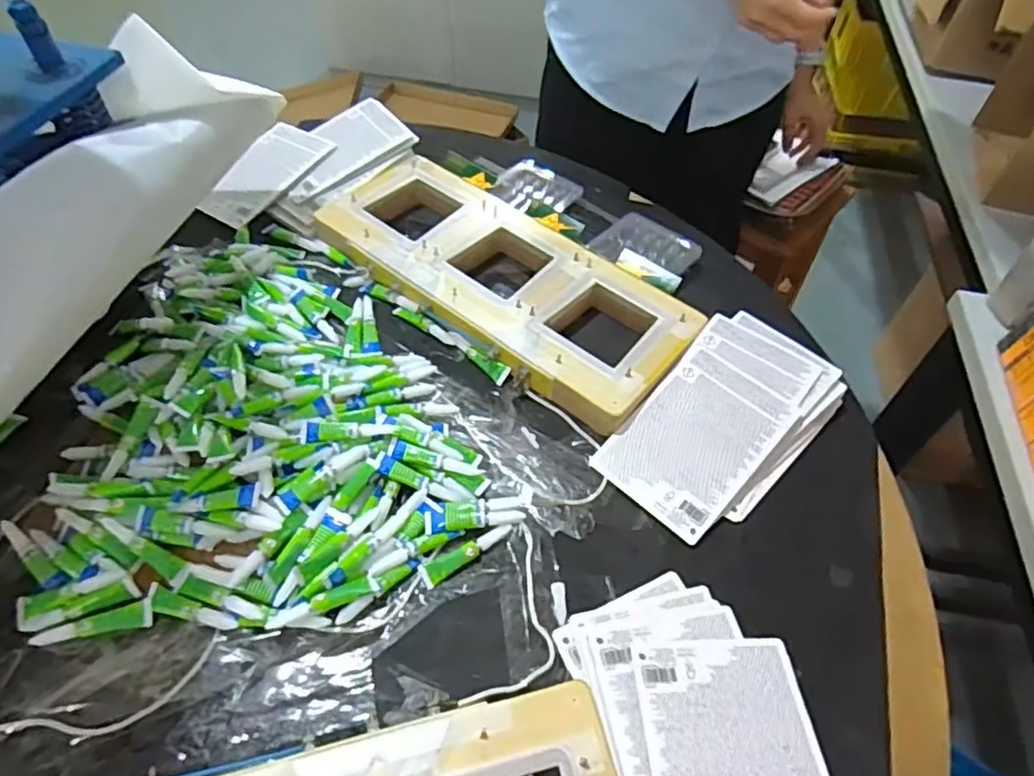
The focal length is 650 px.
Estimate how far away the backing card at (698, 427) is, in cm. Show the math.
Edge pixels: (788, 337), (641, 507)
Real span ≈ 20.9 cm
Span in pixels = √((788 − 641)² + (507 − 337)²) = 225 px
Distance = focal length × real span ÷ span in pixels = 650 × 20.9 ÷ 225 = 60.4 cm
